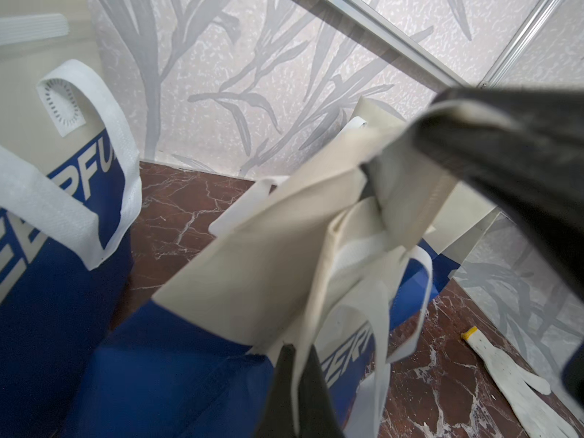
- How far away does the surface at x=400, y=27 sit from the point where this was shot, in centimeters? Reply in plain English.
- From where the picture was taken, the surface at x=400, y=27 is about 54.4 cm away.
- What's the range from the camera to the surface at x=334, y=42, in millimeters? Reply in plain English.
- Along the camera's viewing axis, the surface at x=334, y=42 is 522 mm out.
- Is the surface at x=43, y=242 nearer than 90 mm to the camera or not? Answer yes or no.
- no
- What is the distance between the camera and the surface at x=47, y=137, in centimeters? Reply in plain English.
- The surface at x=47, y=137 lies at roughly 14.0 cm from the camera.
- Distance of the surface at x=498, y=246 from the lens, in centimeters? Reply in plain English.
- The range from the camera to the surface at x=498, y=246 is 66.7 cm.
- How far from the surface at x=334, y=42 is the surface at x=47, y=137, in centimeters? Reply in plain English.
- The surface at x=334, y=42 lies at a distance from the surface at x=47, y=137 of about 54.2 cm.
